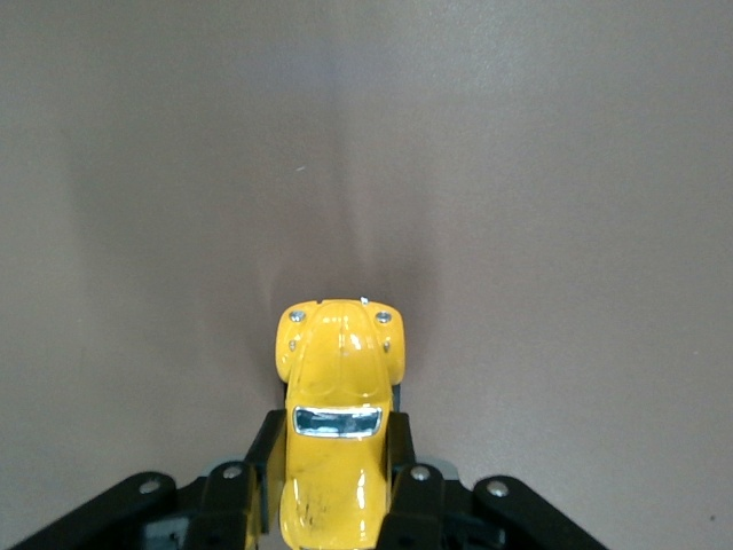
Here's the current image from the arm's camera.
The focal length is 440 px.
Point to the yellow beetle car. Not visible? Then just say "can't see it".
Answer:
(338, 414)
Can you estimate how far pixel (703, 268) is from pixel (507, 69)? Measure in inches.
Answer:
4.3
Could you check if pixel (230, 163) is closer to the camera than 3 inches?
Answer:
No.
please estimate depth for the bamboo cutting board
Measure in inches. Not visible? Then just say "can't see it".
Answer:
can't see it
